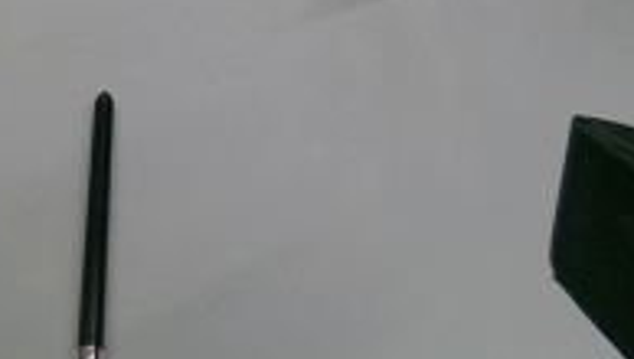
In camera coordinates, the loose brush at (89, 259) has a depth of 208 mm.
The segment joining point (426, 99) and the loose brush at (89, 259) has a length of 146 mm.
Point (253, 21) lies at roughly 301 mm from the camera.
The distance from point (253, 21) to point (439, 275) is 135 mm.
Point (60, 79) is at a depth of 258 mm.
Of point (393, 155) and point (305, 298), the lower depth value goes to point (305, 298).
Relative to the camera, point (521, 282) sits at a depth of 239 mm.
